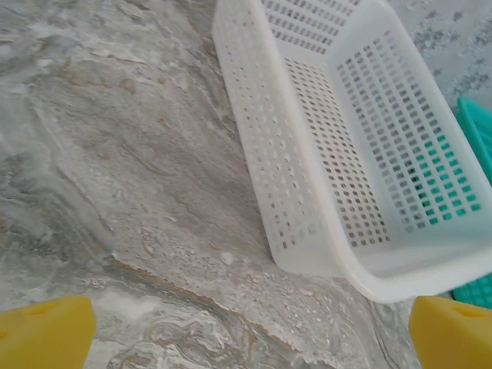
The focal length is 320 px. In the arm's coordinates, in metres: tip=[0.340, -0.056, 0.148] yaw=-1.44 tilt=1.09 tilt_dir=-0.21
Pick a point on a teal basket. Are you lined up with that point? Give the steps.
Teal basket: at (481, 289)
Going straight down, the gripper lands at: (133, 348)
Gap right in the picture ≈ 0.372 m
Gap up in the picture ≈ 0.075 m
Picture right, in the arm's axes = (cos(yaw), sin(yaw)) = (cos(-1.44), sin(-1.44)) = (0.130, -0.991)
Picture up, in the arm's axes = (-sin(yaw), cos(yaw)) = (0.991, 0.130)
Move = gap right · picture right + gap up · picture up = 0.372 · (0.130, -0.991) + 0.075 · (0.991, 0.130) = (0.123, -0.359) m
New position = tip + move = (0.340, -0.056) + (0.123, -0.359) = (0.463, -0.415) m
Distance to move = √(0.123² + (-0.359)²) = 0.379 m
Lined up (within 0.02 m)? 0.379 ≥ 0.02, so no
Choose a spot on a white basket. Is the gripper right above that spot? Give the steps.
White basket: at (376, 197)
Going straight down, the gripper lands at: (133, 348)
Gap right in the picture ≈ 0.257 m
Gap up in the picture ≈ 0.177 m
Picture right, in the arm's axes = (cos(yaw), sin(yaw)) = (cos(-1.44), sin(-1.44)) = (0.130, -0.991)
Picture up, in the arm's axes = (-sin(yaw), cos(yaw)) = (0.991, 0.130)
Move = gap right · picture right + gap up · picture up = 0.257 · (0.130, -0.991) + 0.177 · (0.991, 0.130) = (0.209, -0.232) m
New position = tip + move = (0.340, -0.056) + (0.209, -0.232) = (0.549, -0.288) m
Distance to move = √(0.209² + (-0.232)²) = 0.312 m
Lined up (within 0.02 m)? 0.312 ≥ 0.02, so no
